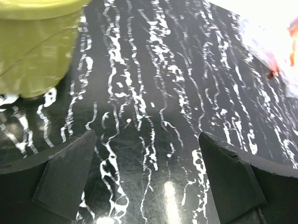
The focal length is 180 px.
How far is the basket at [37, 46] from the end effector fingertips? About 12.9 centimeters
